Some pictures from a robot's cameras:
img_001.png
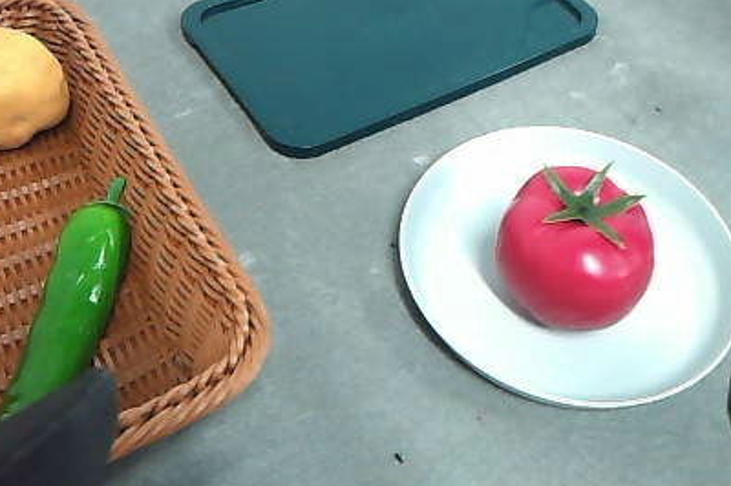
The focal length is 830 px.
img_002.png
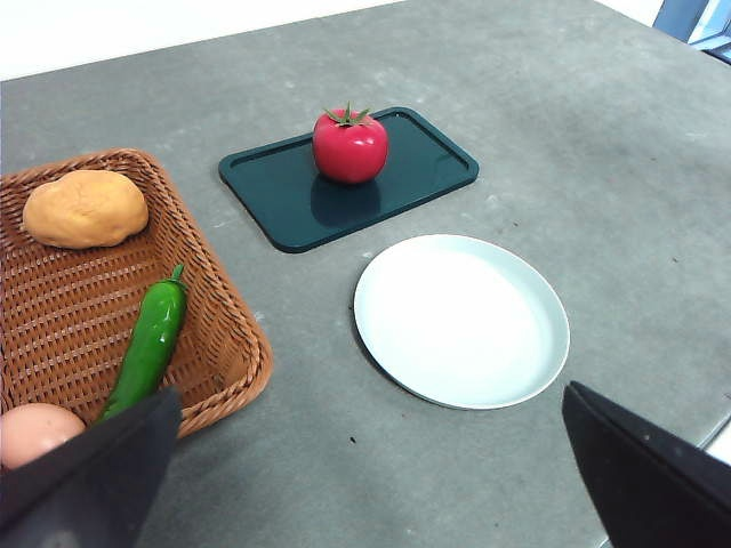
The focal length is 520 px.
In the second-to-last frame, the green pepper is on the left.
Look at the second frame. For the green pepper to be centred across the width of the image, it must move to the right.
